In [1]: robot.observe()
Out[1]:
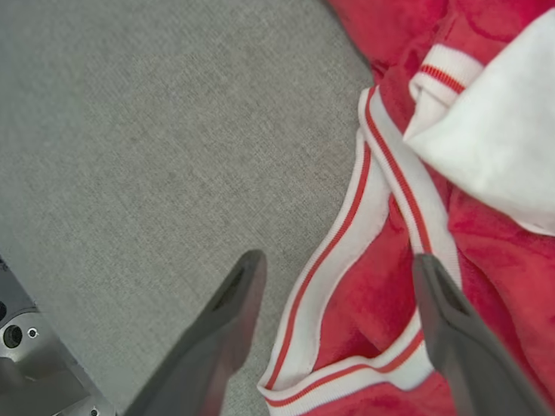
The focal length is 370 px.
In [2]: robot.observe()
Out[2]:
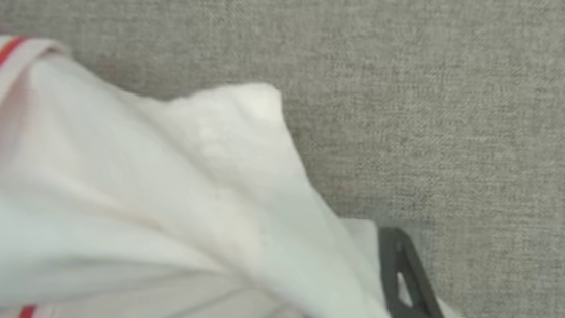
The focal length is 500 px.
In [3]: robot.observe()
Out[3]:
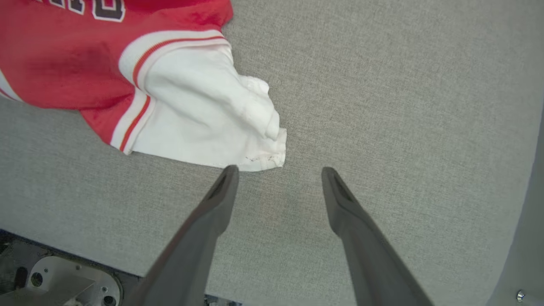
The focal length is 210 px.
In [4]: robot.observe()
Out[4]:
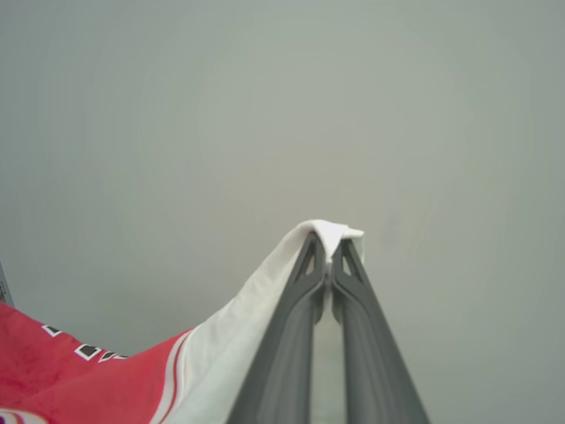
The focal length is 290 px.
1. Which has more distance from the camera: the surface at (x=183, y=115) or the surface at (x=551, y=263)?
Checking the surface at (x=551, y=263) against the surface at (x=183, y=115), the farther from the camera turns out to be the surface at (x=183, y=115).
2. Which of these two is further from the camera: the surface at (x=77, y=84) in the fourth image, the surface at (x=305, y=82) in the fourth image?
Between the surface at (x=77, y=84) in the fourth image and the surface at (x=305, y=82) in the fourth image, the more distant from the lens is the surface at (x=77, y=84) in the fourth image.
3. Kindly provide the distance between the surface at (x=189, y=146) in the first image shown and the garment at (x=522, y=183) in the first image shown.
Measured point to point, the surface at (x=189, y=146) in the first image shown and the garment at (x=522, y=183) in the first image shown are 15.2 centimeters apart.
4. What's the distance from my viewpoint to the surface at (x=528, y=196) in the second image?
The camera depth at the surface at (x=528, y=196) in the second image is 12.6 centimeters.
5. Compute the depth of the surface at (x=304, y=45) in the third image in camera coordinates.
The range from the camera to the surface at (x=304, y=45) in the third image is 17.3 centimeters.
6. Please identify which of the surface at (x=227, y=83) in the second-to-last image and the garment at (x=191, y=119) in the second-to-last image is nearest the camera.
Between the surface at (x=227, y=83) in the second-to-last image and the garment at (x=191, y=119) in the second-to-last image, the one that comes first in depth is the surface at (x=227, y=83) in the second-to-last image.
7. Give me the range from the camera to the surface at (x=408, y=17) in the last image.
The estimated depth of the surface at (x=408, y=17) in the last image from the camera is 31.4 centimeters.
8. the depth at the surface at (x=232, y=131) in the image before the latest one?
Seen from the camera, the surface at (x=232, y=131) in the image before the latest one lies at a depth of 16.3 centimeters.
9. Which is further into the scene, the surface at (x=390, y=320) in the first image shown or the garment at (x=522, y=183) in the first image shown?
Seen from the camera, of the surface at (x=390, y=320) in the first image shown and the garment at (x=522, y=183) in the first image shown the further one is the surface at (x=390, y=320) in the first image shown.
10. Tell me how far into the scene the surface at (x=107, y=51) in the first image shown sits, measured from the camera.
The surface at (x=107, y=51) in the first image shown lies at roughly 21.1 centimeters from the camera.
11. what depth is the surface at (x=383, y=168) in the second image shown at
The image puts the surface at (x=383, y=168) in the second image shown at a depth of 13.1 centimeters.
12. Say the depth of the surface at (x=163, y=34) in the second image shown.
The image puts the surface at (x=163, y=34) in the second image shown at a depth of 14.1 centimeters.
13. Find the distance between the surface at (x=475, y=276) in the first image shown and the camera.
The estimated depth of the surface at (x=475, y=276) in the first image shown from the camera is 14.2 centimeters.
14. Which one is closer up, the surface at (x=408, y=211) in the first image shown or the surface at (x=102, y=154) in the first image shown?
Looking at the surface at (x=408, y=211) in the first image shown and the surface at (x=102, y=154) in the first image shown, what sits nearer the lens is the surface at (x=408, y=211) in the first image shown.
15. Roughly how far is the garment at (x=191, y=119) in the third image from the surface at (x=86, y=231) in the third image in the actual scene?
The Euclidean distance from the garment at (x=191, y=119) in the third image to the surface at (x=86, y=231) in the third image measures 13.9 centimeters.
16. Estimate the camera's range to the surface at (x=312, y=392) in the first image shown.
Along the camera's viewing axis, the surface at (x=312, y=392) in the first image shown is 17.0 centimeters out.
